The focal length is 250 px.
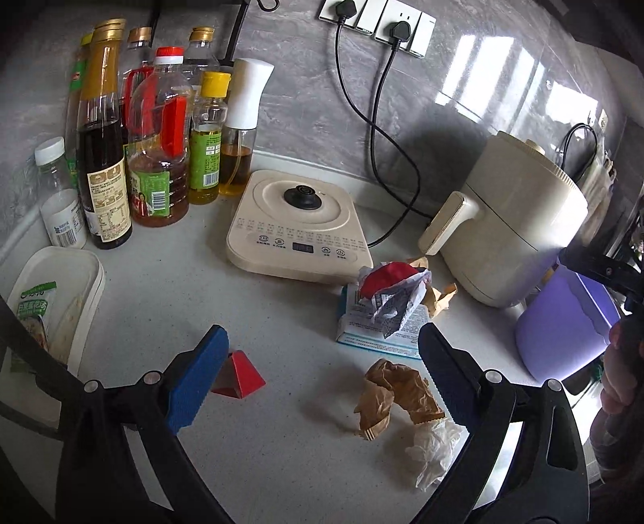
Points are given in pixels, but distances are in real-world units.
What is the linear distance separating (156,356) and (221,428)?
0.261 ft

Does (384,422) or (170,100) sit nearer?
(384,422)

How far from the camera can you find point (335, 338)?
23.4cm

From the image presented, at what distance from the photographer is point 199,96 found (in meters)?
0.226

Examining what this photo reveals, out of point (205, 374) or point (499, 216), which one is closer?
point (205, 374)

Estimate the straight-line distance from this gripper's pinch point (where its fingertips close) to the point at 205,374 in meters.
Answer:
0.067

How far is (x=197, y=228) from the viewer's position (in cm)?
28.6

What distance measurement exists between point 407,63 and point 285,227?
0.337 metres

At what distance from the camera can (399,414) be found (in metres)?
0.187

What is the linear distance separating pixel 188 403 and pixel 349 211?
340 mm

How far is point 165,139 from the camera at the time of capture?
206mm

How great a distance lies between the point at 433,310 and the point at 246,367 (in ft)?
0.743

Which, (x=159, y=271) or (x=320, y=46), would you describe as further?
(x=320, y=46)

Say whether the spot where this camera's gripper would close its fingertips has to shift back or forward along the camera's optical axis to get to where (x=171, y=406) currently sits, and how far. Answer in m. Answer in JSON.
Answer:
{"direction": "back", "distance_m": 0.074}

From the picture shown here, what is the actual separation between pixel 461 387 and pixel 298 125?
0.410 metres

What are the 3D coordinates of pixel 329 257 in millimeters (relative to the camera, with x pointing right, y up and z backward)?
(10, 1, -278)

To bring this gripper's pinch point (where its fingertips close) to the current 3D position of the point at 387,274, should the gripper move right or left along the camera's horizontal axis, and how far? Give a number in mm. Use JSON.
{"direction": "right", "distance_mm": 56}

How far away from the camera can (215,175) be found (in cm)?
31.0

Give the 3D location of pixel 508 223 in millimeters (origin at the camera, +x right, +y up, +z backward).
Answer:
(265, 49, -275)

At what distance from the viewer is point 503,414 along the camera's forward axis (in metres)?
0.046

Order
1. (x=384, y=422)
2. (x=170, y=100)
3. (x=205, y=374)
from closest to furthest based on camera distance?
1. (x=205, y=374)
2. (x=384, y=422)
3. (x=170, y=100)

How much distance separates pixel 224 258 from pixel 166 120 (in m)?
0.170

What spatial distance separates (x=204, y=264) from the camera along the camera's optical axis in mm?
249

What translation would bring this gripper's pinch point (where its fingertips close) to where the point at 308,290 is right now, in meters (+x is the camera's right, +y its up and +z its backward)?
(-0.013, -0.001, -0.139)

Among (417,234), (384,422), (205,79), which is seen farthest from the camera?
(417,234)

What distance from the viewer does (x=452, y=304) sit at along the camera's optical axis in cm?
32.9

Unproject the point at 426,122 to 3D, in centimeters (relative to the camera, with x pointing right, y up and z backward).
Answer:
(18.7, 24.2, -36.6)
